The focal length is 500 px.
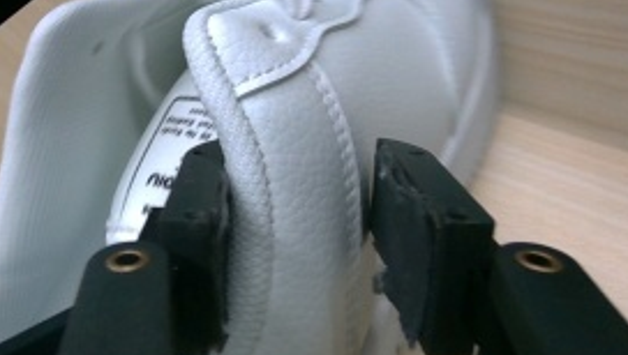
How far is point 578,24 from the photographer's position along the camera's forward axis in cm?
21.0

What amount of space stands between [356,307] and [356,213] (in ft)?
0.064

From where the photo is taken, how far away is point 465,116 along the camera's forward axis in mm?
167

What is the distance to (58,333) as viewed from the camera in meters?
0.063

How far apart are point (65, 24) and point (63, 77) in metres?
0.013

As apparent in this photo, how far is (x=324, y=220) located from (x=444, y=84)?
8.5 centimetres

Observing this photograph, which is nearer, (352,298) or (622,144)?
(352,298)

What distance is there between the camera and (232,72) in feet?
0.294

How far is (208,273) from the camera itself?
0.236 ft

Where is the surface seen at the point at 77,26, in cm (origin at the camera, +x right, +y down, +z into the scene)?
(-5.7, -3.6, 11.3)

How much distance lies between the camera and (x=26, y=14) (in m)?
0.370

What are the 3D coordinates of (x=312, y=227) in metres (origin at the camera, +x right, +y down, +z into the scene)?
(0.000, 0.009, 0.089)

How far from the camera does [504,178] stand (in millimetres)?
178

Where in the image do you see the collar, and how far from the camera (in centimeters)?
(280, 155), 8.7 centimeters

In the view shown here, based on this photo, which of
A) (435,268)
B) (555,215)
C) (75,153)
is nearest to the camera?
(435,268)

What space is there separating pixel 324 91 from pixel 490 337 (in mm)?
49

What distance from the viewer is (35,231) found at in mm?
105

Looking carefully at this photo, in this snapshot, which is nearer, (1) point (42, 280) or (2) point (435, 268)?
(2) point (435, 268)
